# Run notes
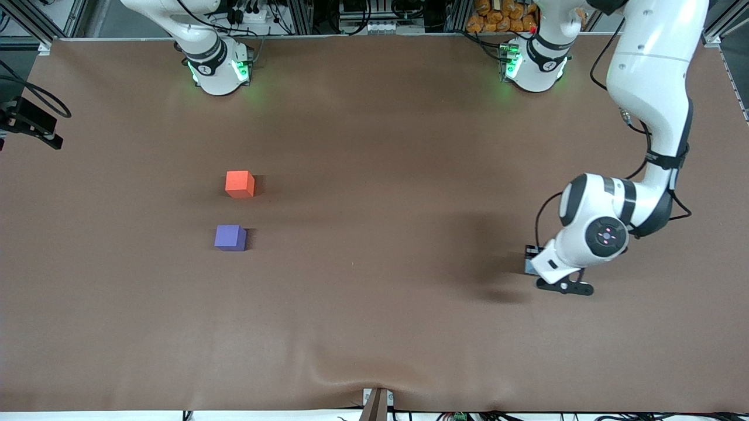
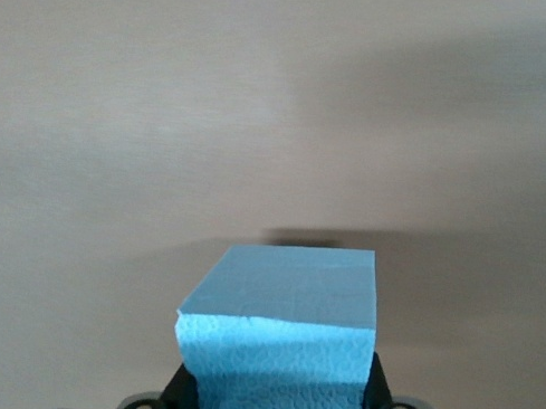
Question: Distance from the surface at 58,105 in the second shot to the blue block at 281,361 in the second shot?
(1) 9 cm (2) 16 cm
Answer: 2

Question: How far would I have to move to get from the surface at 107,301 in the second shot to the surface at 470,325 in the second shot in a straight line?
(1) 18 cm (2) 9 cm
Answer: 1

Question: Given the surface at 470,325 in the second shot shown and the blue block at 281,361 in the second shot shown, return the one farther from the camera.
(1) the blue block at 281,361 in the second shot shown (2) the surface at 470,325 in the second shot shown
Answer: 2

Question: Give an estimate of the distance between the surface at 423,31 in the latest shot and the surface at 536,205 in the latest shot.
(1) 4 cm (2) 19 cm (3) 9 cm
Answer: 3

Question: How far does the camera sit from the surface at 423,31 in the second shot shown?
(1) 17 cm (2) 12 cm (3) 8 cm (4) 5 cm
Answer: 1

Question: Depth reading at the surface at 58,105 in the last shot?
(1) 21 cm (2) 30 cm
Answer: 1

